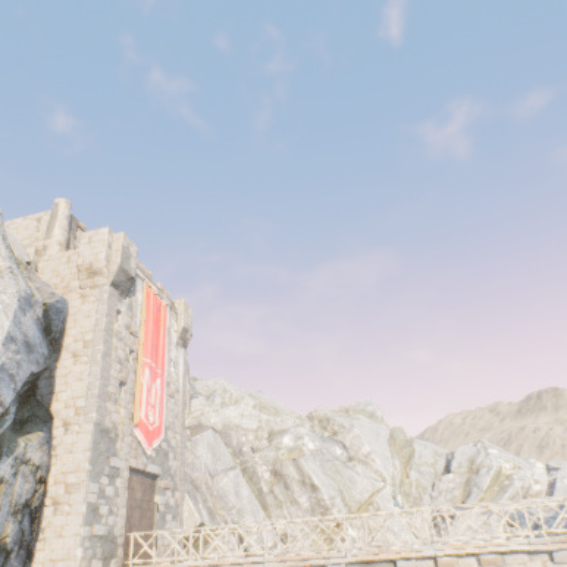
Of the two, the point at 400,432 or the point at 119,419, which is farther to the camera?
the point at 400,432

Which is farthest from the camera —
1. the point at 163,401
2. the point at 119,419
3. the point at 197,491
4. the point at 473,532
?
the point at 473,532

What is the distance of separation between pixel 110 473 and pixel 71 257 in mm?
10694

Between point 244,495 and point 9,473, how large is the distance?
61.8ft

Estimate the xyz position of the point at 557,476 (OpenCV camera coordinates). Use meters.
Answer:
(20.50, 14.66, 35.89)

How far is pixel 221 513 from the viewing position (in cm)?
2817

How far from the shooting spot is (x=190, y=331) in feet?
97.0

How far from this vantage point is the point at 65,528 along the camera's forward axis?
16.8 metres

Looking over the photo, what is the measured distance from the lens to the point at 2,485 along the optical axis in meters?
14.0

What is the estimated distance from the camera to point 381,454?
37821mm

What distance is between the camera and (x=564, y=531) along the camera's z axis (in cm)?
1551

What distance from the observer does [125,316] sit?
74.8ft

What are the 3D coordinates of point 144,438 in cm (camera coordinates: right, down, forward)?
(-666, 744, 2184)

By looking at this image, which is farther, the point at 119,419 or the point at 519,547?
the point at 119,419

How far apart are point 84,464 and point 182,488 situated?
8.81 metres

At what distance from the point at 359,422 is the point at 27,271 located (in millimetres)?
30130

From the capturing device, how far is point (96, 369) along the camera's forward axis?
19.7m

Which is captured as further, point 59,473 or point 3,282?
point 59,473

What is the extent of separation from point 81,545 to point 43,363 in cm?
689

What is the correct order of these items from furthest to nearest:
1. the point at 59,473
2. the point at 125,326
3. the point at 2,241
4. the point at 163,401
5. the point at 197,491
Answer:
the point at 197,491, the point at 163,401, the point at 125,326, the point at 59,473, the point at 2,241

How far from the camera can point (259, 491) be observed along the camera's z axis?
3277 centimetres

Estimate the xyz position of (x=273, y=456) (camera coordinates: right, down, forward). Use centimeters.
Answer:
(-82, 1327, 3541)

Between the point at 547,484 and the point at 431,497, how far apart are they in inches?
347
